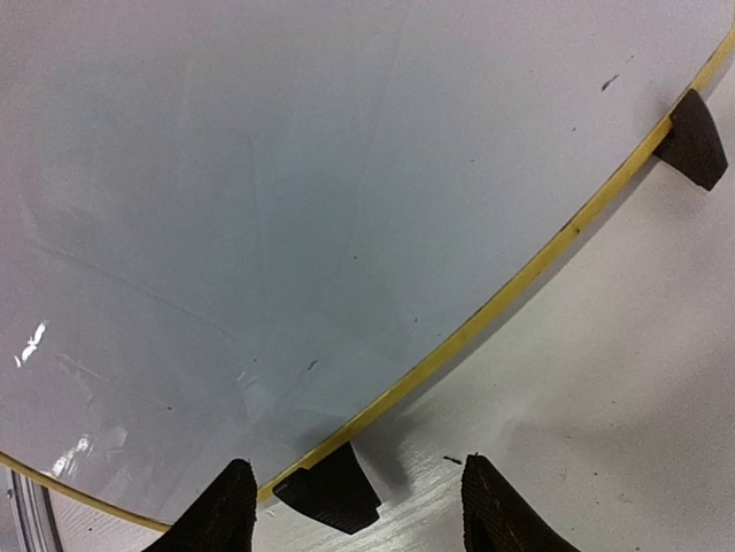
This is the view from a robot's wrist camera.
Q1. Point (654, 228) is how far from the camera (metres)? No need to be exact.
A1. The depth of point (654, 228) is 0.10 m.

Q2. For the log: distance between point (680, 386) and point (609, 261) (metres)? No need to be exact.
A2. The Euclidean distance from point (680, 386) to point (609, 261) measures 0.05 m.

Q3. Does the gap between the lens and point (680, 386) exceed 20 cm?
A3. No

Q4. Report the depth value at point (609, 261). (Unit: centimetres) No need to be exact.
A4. The depth of point (609, 261) is 11 cm.

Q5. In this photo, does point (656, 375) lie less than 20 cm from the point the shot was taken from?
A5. Yes

